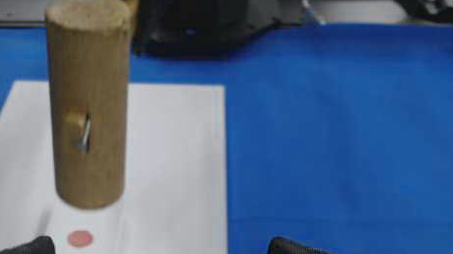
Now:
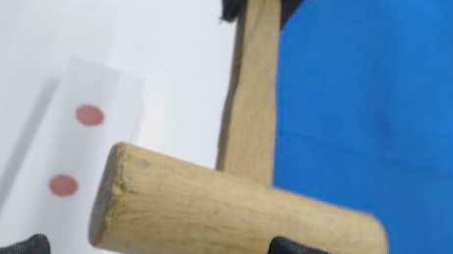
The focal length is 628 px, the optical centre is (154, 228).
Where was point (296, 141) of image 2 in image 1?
[271, 224]
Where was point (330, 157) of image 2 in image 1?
[304, 232]
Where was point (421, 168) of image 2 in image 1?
[391, 225]
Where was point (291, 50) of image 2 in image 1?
[252, 150]
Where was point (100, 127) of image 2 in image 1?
[91, 246]
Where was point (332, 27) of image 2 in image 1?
[285, 123]
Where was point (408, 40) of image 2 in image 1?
[355, 120]
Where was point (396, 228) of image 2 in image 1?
out of view
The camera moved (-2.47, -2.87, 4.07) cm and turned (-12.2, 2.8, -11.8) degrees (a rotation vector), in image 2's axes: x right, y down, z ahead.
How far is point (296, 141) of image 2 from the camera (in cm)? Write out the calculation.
In image 1: (271, 224)
Lens distortion: small
With the camera's turn undone = (271, 224) rotated by (12.2, -2.8, 11.8) degrees = (254, 111)
Disparity in x = 254 − 296 = -42 px
Pixels from centre = 254 − 154 = 100 px
Depth = (focal length × move right − pixels from centre × move ahead) / disparity = (628 × (-2.47) − 100 × 4.07) / (-42) = (-1551.16 − 407) / (-42) = -1958.16 / (-42) = 46.6 cm
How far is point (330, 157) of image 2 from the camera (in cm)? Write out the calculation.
In image 1: (304, 232)
Lens distortion: small
With the camera's turn undone = (304, 232) rotated by (12.2, -2.8, 11.8) degrees = (284, 126)
Disparity in x = 284 − 330 = -46 px
Pixels from centre = 284 − 154 = 130 px
Depth = (focal length × move right − pixels from centre × move ahead) / disparity = (628 × (-2.47) − 130 × 4.07) / (-46) = (-1551.16 − 529.1) / (-46) = -2080.26 / (-46) = 45.2 cm
